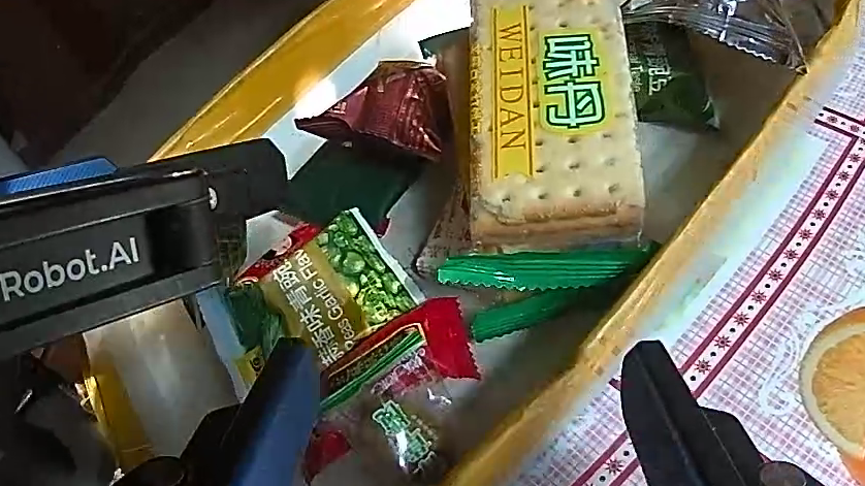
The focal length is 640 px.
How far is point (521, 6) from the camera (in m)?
0.193
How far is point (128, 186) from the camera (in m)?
0.090
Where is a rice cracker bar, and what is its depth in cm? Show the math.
Pixel: (554, 118)
Opposite edges: (471, 112), (633, 100)
Size in pixels = √((633 - 471)² + (112 - 100)²) = 162 px
True size ≈ 4.6 cm
Depth = focal length · true size / size in pixels = 640 · 4.6 / 162 = 18.2 cm
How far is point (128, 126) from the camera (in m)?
2.193
